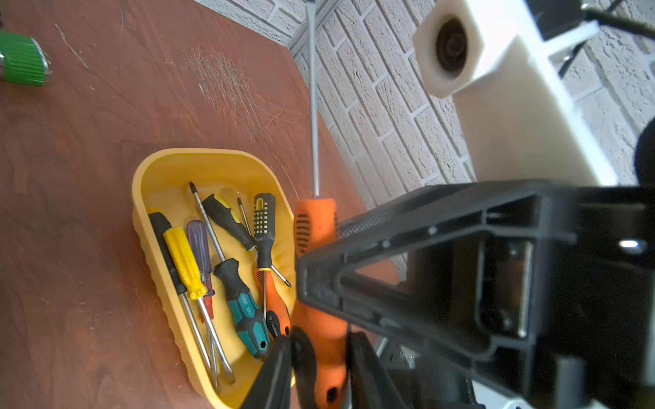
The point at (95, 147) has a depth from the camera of 23.7 cm.
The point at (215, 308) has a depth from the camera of 25.3 cm.
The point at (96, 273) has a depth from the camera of 20.1 cm.
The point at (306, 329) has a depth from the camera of 7.9 cm.
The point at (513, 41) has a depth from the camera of 7.0 cm.
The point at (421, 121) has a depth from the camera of 53.8 cm.
